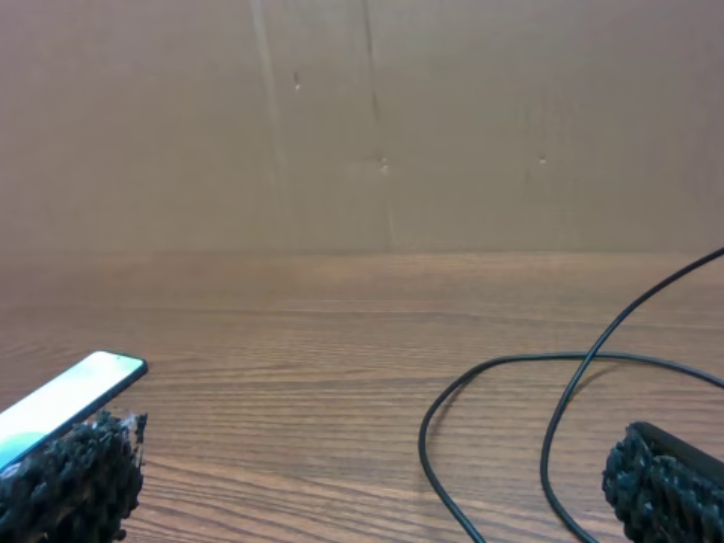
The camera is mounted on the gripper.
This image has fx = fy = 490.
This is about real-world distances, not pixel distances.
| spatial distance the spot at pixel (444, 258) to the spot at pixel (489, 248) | 5.9 centimetres |
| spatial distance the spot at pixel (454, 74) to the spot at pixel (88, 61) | 50.4 centimetres |
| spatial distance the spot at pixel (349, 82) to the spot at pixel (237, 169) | 20.2 centimetres |
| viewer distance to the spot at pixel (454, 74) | 54.9 centimetres |
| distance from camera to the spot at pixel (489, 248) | 61.6 centimetres |
